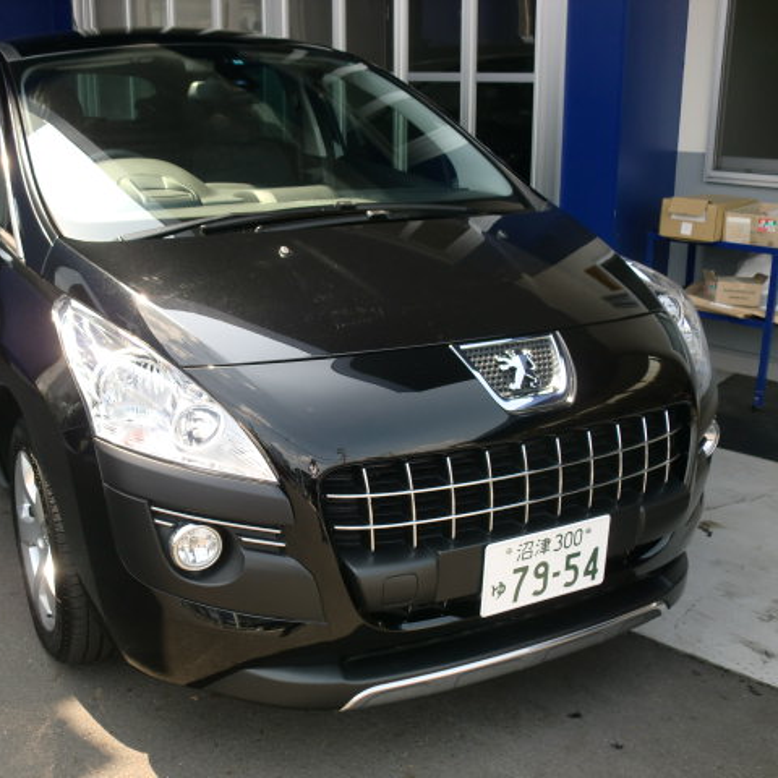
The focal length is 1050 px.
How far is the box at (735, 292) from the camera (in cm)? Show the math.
Endpoints: (701, 288), (767, 291)
Physical size ≈ 29.1 cm
Size in the image = sqrt((767 - 701)^2 + (291 - 288)^2) = 66 px
Depth = focal length * physical size / size in the image = 1050 * 29.1 / 66 = 463.0 cm
